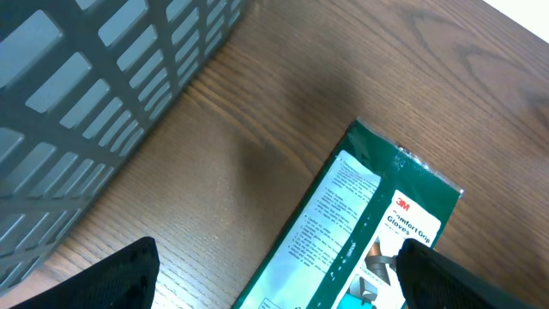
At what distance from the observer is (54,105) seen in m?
0.108

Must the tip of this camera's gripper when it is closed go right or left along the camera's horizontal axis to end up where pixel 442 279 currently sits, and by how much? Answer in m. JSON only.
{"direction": "right", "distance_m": 0.043}

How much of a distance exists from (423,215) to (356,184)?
0.079 metres

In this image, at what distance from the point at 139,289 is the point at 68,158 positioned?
0.309 ft

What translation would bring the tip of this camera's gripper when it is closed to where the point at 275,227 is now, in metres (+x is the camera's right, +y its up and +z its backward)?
(0.000, -0.036, -0.173)

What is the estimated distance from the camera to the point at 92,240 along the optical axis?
0.787 ft

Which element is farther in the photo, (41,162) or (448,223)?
(448,223)

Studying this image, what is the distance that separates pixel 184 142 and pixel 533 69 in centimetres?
46.0

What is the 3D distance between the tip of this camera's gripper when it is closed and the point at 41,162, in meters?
0.111

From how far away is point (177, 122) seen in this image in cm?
27.5

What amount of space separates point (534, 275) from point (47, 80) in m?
0.450

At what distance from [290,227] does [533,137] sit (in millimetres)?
333

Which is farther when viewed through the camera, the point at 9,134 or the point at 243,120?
the point at 243,120

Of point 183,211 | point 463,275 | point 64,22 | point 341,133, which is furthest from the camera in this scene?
point 341,133

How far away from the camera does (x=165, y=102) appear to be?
0.226 metres

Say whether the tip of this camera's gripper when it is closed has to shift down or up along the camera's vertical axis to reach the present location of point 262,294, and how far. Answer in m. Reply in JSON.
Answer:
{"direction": "down", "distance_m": 0.087}

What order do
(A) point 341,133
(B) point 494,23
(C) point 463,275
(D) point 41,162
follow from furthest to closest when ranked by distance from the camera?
(B) point 494,23, (A) point 341,133, (D) point 41,162, (C) point 463,275

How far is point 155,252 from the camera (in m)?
0.095

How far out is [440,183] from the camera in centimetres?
30.3

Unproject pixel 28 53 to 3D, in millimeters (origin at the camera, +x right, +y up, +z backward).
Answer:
(-77, 32, -86)

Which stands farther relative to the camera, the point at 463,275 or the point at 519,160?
the point at 519,160

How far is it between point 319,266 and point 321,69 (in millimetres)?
208

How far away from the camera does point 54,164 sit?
0.434ft

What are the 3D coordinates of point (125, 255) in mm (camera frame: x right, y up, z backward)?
(-42, -28, -77)

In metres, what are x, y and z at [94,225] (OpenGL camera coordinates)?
(-0.160, -0.062, -0.243)

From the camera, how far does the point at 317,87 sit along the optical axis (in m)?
0.310

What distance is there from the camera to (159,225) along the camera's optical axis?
252mm
